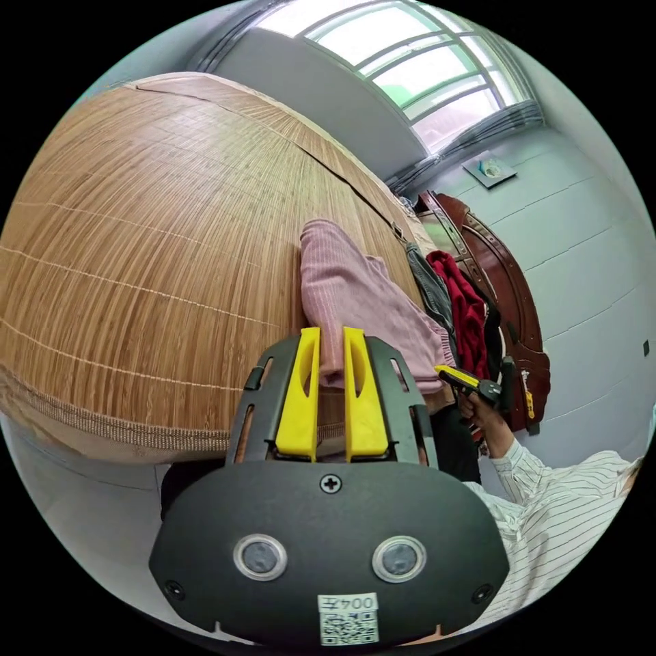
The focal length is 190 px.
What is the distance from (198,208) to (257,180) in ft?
0.534

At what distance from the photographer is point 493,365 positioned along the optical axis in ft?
2.165

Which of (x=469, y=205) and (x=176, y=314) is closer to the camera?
(x=176, y=314)

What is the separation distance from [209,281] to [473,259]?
187.1 cm

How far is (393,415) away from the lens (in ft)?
0.233

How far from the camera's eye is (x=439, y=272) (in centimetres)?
76.9

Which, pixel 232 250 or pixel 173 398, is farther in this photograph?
pixel 232 250

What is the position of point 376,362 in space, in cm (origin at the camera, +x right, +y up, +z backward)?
(2.4, -1.5, -9.6)

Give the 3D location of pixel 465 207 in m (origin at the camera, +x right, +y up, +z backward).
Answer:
(1.467, 1.355, -1.495)

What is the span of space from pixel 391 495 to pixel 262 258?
0.858 feet

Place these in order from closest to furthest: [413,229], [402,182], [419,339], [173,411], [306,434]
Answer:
[306,434] < [173,411] < [419,339] < [413,229] < [402,182]

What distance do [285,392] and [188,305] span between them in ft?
0.464

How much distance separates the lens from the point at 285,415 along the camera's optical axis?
0.234 feet

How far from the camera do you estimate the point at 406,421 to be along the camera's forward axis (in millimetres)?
68

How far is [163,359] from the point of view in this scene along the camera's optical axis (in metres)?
0.122

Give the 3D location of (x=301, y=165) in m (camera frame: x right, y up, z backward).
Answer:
(-0.083, 0.492, -0.436)

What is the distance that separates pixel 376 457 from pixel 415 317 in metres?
0.443

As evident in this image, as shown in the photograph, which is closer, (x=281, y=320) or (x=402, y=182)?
(x=281, y=320)

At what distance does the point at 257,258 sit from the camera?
0.227 meters

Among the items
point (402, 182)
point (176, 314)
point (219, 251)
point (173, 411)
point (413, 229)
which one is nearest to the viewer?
point (173, 411)

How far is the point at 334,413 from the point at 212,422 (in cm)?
14.4

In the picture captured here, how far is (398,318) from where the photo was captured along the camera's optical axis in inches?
15.08

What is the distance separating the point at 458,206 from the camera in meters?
1.545
